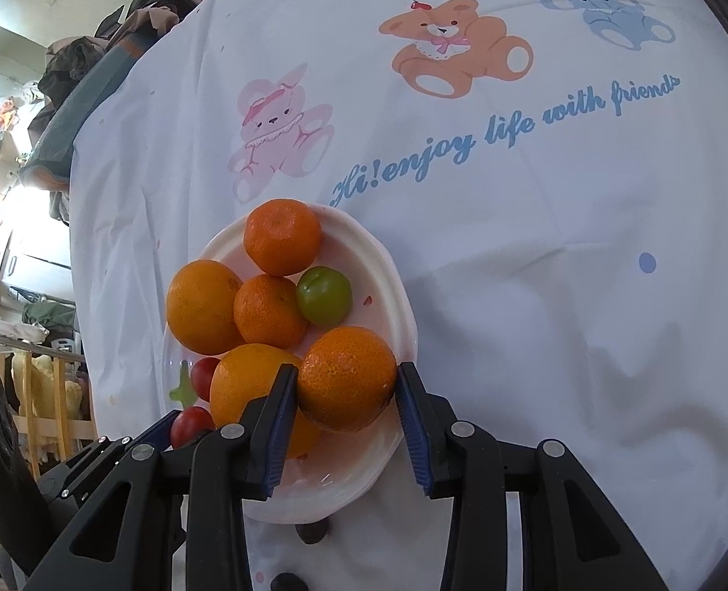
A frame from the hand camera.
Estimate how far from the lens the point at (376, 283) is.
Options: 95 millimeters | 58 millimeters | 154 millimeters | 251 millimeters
154 millimeters
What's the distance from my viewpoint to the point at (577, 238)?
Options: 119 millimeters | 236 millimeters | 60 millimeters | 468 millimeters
119 millimeters
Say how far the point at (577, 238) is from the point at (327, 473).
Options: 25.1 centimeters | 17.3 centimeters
17.3 centimeters
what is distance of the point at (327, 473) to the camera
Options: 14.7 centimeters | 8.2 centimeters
14.7 centimeters
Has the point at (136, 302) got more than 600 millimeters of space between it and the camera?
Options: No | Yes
No
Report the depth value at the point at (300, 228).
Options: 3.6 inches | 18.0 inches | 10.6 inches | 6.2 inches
6.2 inches
